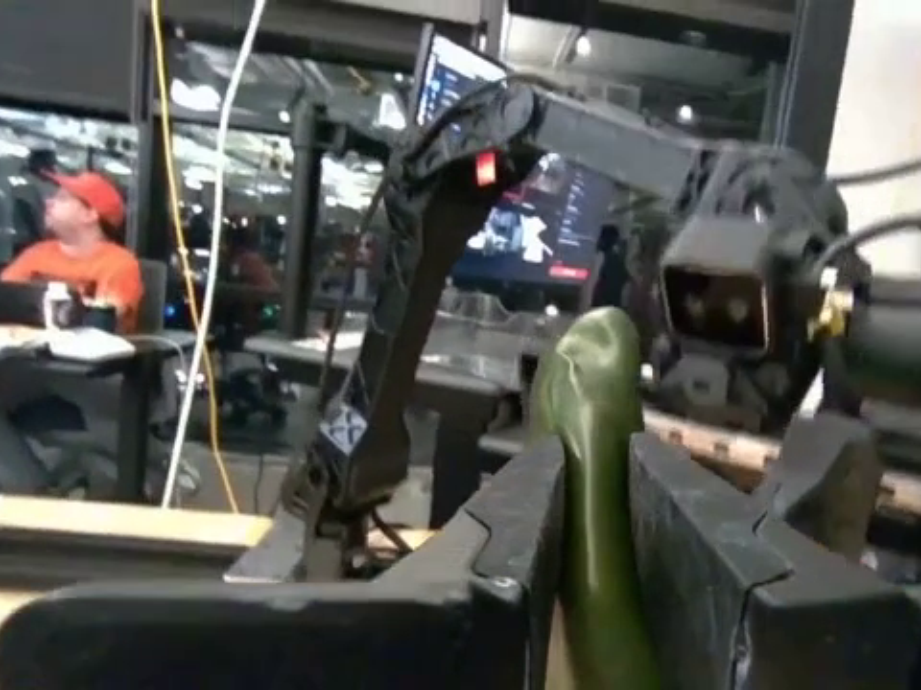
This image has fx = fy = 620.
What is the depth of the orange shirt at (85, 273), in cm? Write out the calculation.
True size ≈ 35.5 cm
Opposite edges: (29, 248), (141, 298)
Apparent size = √((141 - 29)² + (298 - 248)²) = 123 px
Depth = focal length · true size / apparent size = 620 · 35.5 / 123 = 178.9 cm
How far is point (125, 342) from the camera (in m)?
1.760
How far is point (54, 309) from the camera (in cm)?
175.0
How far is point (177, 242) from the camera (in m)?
3.038
